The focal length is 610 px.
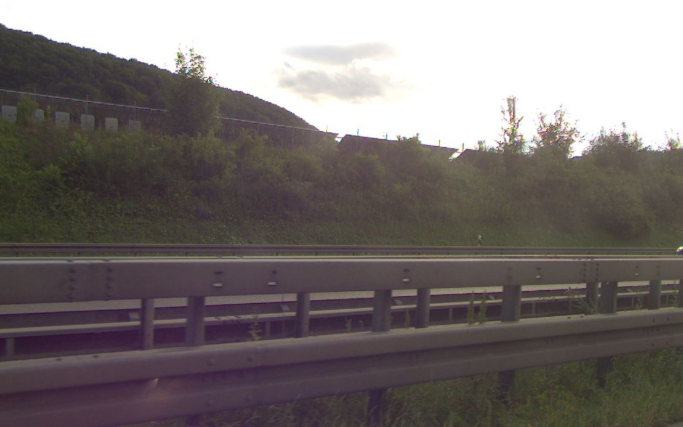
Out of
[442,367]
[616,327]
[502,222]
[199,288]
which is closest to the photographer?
[199,288]

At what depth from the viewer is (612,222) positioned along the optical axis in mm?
48593

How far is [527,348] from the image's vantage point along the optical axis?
439 cm

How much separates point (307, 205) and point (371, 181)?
19.1 ft

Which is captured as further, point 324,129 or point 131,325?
point 324,129

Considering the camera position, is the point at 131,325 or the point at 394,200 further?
the point at 394,200

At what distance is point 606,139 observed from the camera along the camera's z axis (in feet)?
190

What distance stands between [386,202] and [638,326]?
30012 mm

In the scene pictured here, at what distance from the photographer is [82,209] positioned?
2460cm

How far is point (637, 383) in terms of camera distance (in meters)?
5.31

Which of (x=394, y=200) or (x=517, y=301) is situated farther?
(x=394, y=200)

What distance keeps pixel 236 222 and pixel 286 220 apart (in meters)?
2.86

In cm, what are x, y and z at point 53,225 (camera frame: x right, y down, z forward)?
(-1152, 45, 2327)

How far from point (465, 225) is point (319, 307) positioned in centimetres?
3363

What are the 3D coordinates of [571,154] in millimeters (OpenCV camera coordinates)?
(17381, -4277, 48533)

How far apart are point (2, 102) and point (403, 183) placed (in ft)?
72.1

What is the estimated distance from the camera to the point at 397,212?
116 feet

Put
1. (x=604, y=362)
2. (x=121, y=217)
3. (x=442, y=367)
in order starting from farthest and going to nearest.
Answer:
(x=121, y=217) > (x=604, y=362) > (x=442, y=367)

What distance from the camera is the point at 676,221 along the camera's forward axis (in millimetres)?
55256

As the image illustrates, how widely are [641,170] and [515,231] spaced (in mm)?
21838

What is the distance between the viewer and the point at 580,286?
7362mm

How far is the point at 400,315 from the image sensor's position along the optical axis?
19.4 ft

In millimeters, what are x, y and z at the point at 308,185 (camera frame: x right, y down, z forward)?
(-1837, -1462, 33127)
